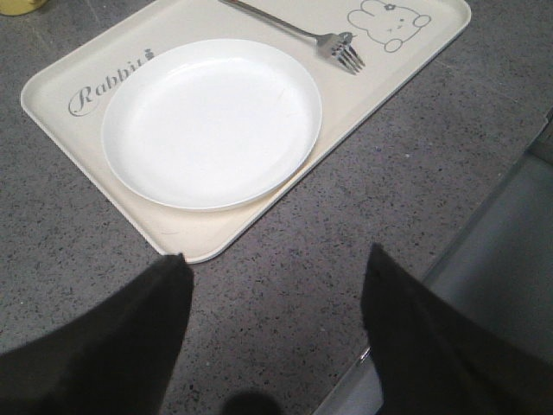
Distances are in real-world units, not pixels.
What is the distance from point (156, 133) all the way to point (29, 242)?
0.426ft

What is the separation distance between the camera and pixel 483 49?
40.0 cm

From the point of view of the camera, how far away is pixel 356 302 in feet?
0.93

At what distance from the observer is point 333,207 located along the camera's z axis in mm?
324

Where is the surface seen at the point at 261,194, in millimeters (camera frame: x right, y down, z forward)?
(-12, 4, 315)

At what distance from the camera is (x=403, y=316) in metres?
0.10

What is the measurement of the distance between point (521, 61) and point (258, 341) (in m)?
0.34

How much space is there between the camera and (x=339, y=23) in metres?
0.43

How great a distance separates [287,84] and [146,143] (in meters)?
0.14

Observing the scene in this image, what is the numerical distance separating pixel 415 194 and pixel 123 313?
0.912 feet

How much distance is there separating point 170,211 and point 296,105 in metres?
0.14

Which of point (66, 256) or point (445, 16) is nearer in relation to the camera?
point (66, 256)

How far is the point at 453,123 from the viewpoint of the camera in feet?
1.17

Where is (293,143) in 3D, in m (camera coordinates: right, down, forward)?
(0.013, -0.037, 0.350)

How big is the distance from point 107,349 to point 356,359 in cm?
22.1

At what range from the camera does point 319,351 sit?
27.0 centimetres

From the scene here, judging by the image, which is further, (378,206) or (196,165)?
(196,165)

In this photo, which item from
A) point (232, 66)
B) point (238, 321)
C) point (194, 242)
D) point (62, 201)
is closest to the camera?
point (238, 321)

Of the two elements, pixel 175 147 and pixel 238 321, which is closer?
pixel 238 321

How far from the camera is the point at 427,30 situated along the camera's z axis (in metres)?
0.42

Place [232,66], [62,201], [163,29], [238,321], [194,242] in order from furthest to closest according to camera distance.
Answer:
[163,29]
[232,66]
[62,201]
[194,242]
[238,321]

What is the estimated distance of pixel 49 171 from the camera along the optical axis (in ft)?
1.19

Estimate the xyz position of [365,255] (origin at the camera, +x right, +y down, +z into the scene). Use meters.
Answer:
(0.063, 0.048, 0.301)
